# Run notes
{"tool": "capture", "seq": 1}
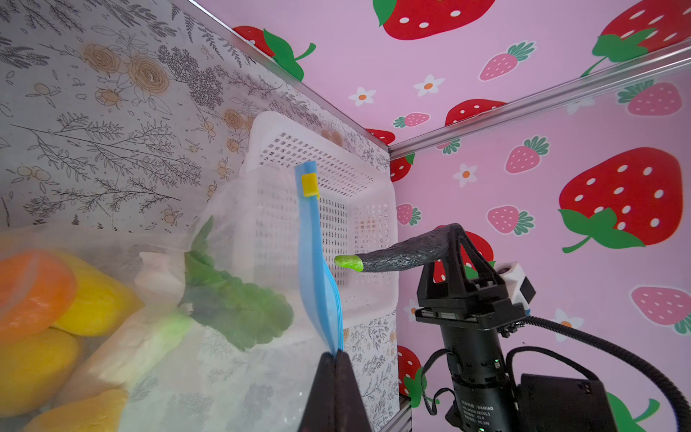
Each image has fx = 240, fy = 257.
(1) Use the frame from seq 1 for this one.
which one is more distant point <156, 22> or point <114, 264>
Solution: Of point <156, 22> and point <114, 264>, the more remote from the camera is point <156, 22>.
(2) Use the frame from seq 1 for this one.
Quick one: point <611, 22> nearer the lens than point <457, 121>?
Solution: Yes.
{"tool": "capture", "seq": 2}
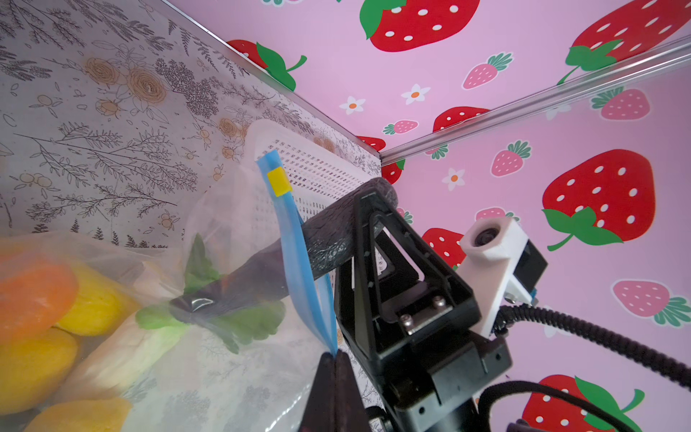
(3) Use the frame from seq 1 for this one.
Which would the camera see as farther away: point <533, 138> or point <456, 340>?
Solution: Of point <533, 138> and point <456, 340>, the camera is farther from point <533, 138>.
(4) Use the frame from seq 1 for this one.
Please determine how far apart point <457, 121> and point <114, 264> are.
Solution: Going straight from point <457, 121> to point <114, 264> covers 785 millimeters.
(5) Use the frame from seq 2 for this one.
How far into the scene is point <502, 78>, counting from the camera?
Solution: The depth of point <502, 78> is 535 millimeters.
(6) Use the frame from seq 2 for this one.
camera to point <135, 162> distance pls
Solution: Seen from the camera, point <135, 162> lies at a depth of 291 millimeters.
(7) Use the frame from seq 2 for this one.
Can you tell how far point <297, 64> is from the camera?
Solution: The camera sees point <297, 64> at a depth of 474 millimeters.
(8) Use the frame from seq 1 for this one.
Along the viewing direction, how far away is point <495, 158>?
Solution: Relative to the camera, point <495, 158> sits at a depth of 638 millimeters.
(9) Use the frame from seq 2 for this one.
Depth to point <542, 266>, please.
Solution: From where the picture was taken, point <542, 266> is about 172 millimeters away.
